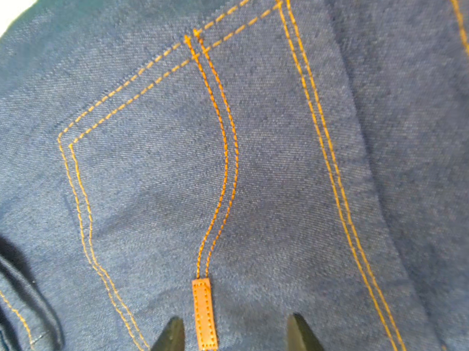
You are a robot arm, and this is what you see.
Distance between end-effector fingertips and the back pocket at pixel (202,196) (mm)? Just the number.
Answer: 52
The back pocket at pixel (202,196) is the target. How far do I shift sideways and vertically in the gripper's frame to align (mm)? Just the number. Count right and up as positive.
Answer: -13, 30
